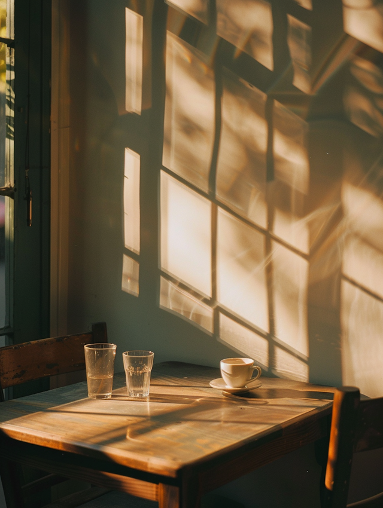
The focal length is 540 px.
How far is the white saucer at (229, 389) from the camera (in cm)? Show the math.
Edge pixels: (209, 383), (261, 385)
Physical span ≈ 14.9 cm
Span in the image = √((261 − 209)² + (385 − 383)²) = 52 px
Distance = focal length × physical span / span in the image = 540 × 14.9 / 52 = 154.7 cm
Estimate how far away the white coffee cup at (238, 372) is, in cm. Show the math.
Edge pixels: (220, 372), (261, 372)
Physical span ≈ 11.3 cm
Span in the image = 261 − 220 = 41 px
Distance = focal length × physical span / span in the image = 540 × 11.3 / 41 = 148.8 cm
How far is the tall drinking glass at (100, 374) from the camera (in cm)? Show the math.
Edge pixels: (100, 343), (100, 398)
Physical span ≈ 15.1 cm
Span in the image = 398 − 343 = 55 px
Distance = focal length × physical span / span in the image = 540 × 15.1 / 55 = 148.3 cm
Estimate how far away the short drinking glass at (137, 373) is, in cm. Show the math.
Edge pixels: (137, 350), (137, 397)
Physical span ≈ 12.9 cm
Span in the image = 397 − 350 = 47 px
Distance = focal length × physical span / span in the image = 540 × 12.9 / 47 = 148.2 cm
